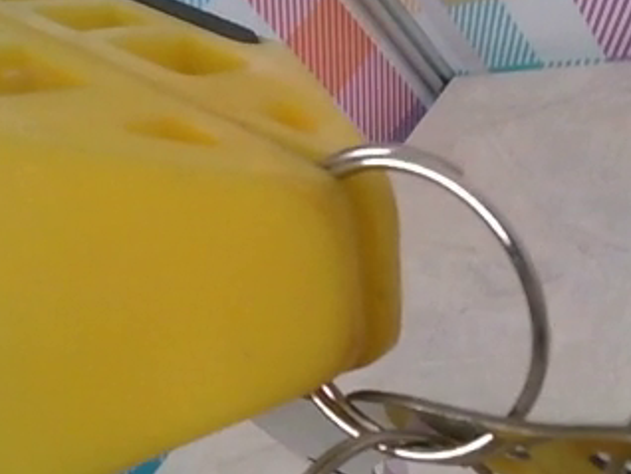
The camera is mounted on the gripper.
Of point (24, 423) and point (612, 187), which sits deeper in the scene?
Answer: Point (612, 187)
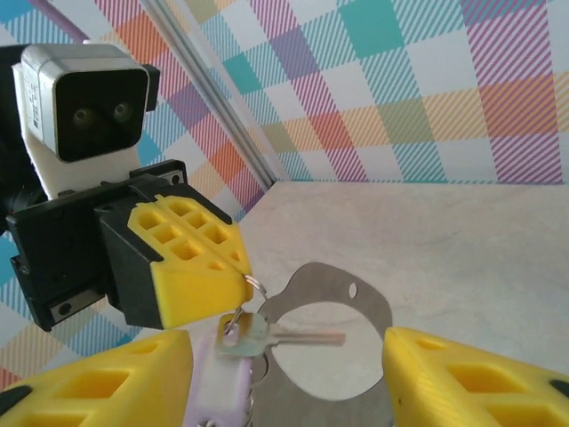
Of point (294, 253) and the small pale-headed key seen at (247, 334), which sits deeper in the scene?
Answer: Point (294, 253)
